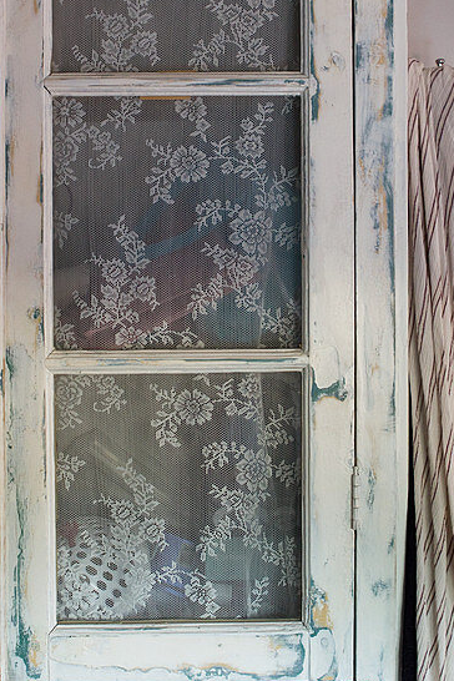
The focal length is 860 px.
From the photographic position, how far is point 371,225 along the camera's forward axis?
39.3 inches

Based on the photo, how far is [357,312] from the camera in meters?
1.01

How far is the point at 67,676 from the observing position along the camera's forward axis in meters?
1.06

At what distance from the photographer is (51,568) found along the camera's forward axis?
3.44 feet

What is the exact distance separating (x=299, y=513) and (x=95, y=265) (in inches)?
15.0

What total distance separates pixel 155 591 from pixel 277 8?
0.71m

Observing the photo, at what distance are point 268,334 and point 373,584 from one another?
31 centimetres

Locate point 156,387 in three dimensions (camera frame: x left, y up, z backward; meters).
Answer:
(0.08, -0.05, -1.03)

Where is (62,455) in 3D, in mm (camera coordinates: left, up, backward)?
(194, -134, -1045)

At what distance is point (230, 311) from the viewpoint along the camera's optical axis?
1.03 metres

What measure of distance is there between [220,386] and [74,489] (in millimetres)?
212

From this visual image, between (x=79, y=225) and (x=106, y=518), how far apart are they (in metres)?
0.35

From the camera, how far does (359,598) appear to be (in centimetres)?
105

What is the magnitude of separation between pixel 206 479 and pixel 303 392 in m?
0.16

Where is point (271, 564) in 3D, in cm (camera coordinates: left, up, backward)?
(-5, -26, -106)

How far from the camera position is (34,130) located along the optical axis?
3.24ft

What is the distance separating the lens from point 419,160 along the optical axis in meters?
1.06

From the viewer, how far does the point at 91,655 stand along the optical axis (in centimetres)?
106
